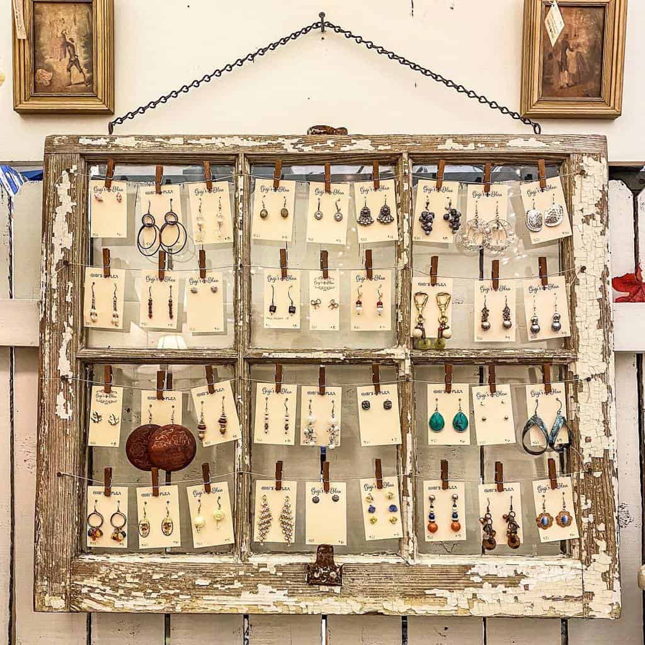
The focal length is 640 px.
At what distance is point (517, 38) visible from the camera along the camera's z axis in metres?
1.44

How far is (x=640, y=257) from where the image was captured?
143 centimetres

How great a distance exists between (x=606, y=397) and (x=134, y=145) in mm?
1092

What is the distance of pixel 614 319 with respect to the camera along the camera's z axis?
4.54 feet

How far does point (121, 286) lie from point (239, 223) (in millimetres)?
277

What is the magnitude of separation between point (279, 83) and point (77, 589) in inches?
45.5

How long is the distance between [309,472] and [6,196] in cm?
93

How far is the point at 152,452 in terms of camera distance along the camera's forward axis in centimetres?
126

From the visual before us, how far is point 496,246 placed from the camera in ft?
4.32

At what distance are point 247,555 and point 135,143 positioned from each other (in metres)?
0.87

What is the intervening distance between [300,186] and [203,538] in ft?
2.45

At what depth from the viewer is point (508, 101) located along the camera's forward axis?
1436 mm

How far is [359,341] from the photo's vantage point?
1.32 m

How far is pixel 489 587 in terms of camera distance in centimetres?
126

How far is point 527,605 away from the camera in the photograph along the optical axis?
1.26 meters

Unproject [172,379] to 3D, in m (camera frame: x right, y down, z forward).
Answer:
(-0.31, 0.12, 1.33)

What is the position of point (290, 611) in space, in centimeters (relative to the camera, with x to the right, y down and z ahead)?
(-6, 57, 127)

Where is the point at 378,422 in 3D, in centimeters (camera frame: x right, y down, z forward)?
(11, 20, 129)
